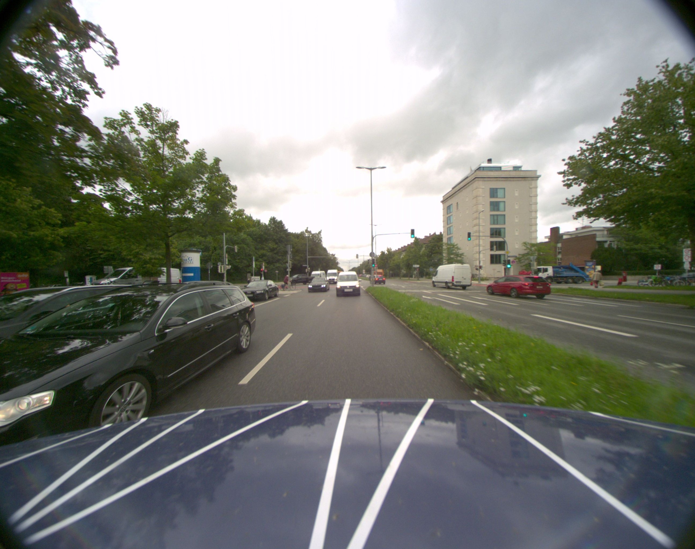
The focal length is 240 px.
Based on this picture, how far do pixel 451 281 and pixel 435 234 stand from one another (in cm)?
5936

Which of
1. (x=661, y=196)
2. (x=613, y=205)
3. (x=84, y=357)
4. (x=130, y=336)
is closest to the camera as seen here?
(x=84, y=357)

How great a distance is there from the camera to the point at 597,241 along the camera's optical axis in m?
54.2

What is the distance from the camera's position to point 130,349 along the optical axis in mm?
2677

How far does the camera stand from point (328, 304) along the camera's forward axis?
543 inches

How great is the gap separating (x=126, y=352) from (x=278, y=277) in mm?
55888

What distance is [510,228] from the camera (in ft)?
170

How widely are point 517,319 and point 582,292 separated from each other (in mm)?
15546

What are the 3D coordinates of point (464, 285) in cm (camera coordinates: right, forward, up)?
(1127, 2391, -85)

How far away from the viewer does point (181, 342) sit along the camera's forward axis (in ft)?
10.7

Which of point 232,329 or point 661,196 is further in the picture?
point 661,196

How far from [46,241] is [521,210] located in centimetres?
6601

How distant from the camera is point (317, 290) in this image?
23.2m

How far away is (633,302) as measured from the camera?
13316mm

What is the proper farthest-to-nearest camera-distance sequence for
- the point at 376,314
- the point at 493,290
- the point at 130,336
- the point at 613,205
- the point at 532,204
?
the point at 532,204
the point at 493,290
the point at 613,205
the point at 376,314
the point at 130,336

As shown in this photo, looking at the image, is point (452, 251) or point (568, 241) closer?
point (452, 251)

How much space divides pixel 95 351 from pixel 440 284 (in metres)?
28.3

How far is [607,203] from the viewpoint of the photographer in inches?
540

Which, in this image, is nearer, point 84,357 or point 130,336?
point 84,357

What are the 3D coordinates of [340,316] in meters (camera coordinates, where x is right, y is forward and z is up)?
(-0.32, 9.79, -1.57)

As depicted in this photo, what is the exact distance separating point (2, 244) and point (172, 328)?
14567 millimetres

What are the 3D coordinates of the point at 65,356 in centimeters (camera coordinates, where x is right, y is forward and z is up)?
(-293, 252, -81)

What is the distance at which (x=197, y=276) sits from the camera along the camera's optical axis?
20.6 metres
